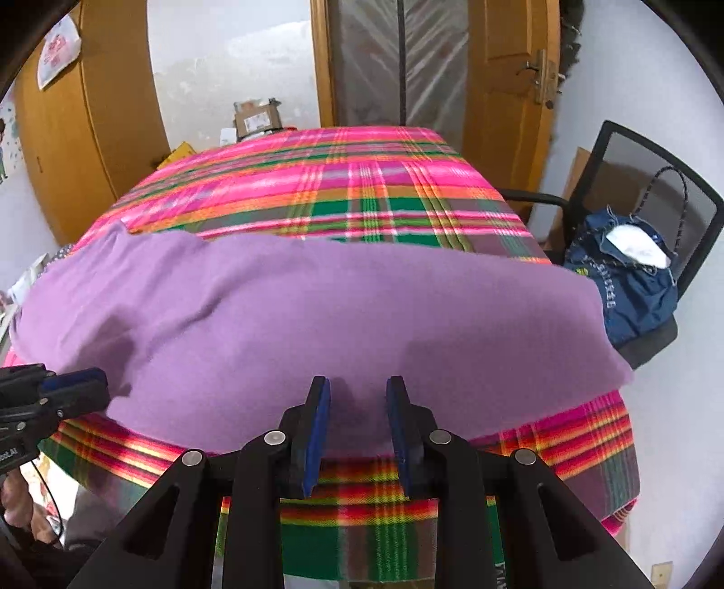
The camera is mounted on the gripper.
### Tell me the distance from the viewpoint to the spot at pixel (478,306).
16.1 centimeters, roughly.

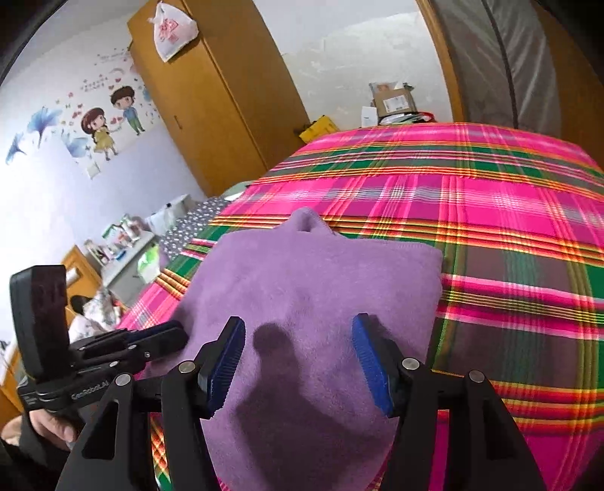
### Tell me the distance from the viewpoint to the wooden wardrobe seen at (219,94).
92.5 centimeters, roughly.

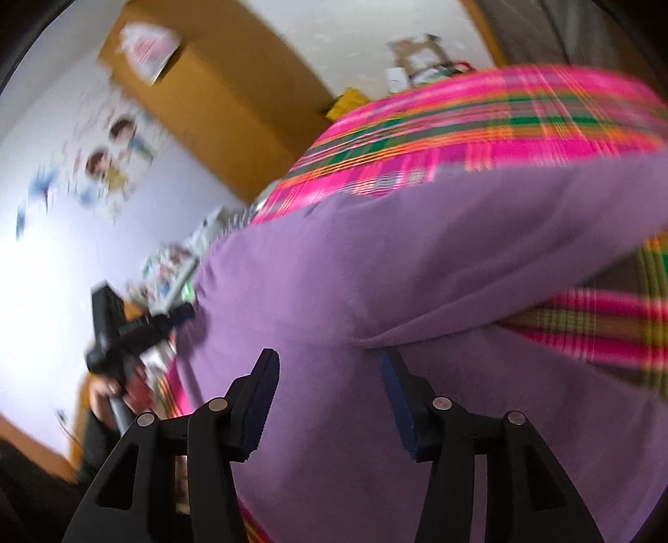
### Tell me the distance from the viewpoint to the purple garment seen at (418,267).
15.4 centimeters, roughly.

